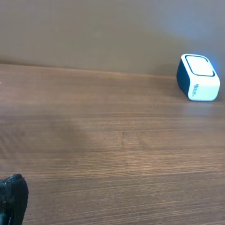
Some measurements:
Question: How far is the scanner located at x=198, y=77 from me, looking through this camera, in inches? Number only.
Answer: 20.2

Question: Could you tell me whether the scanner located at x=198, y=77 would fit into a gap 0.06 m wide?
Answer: no

